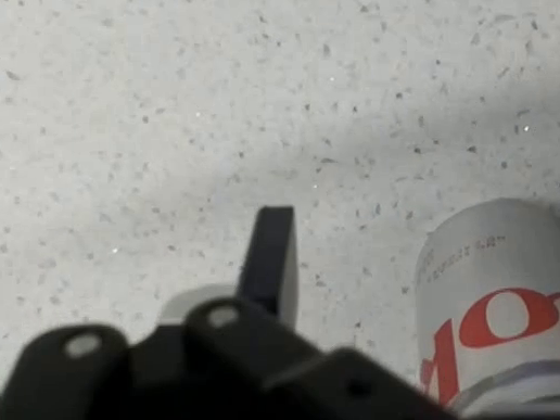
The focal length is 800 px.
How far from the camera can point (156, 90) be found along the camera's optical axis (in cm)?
25.6

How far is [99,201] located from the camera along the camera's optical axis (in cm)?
27.4

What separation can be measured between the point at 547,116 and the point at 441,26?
0.044 meters

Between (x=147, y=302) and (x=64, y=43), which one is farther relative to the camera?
(x=147, y=302)

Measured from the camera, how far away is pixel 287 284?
0.442ft

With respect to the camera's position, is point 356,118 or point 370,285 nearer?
point 356,118

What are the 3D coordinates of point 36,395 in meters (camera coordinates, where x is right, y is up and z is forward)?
(-0.030, -0.023, 0.104)

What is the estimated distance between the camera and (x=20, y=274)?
289 millimetres

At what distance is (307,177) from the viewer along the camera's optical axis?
25.9 cm

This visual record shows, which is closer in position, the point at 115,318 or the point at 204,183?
the point at 204,183

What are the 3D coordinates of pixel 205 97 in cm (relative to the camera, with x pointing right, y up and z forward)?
(-2.3, 3.6, 25.4)

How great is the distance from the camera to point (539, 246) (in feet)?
0.741

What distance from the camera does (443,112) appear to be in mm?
244

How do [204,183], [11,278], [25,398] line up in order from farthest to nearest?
1. [11,278]
2. [204,183]
3. [25,398]

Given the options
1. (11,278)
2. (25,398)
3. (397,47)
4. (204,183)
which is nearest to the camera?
(25,398)

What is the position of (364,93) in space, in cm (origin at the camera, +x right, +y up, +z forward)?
(2.6, 3.6, 24.6)

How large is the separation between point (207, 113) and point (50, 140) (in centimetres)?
5.3

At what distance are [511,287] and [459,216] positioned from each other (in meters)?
0.046

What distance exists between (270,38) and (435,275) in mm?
88

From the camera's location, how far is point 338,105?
24.8 cm

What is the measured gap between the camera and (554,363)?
6.95 inches

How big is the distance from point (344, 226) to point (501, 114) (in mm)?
63

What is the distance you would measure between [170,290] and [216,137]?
2.32 inches
